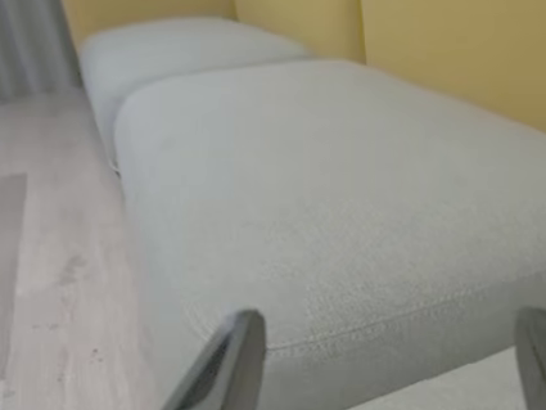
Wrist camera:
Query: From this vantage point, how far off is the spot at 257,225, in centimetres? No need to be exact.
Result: 63 centimetres
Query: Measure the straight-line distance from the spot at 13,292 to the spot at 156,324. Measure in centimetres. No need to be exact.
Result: 84 centimetres
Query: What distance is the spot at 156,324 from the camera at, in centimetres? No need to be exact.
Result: 63 centimetres
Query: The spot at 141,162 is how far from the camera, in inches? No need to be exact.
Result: 38 inches
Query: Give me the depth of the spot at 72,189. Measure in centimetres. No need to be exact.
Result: 194 centimetres
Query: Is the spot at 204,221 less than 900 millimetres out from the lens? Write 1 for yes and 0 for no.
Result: 1
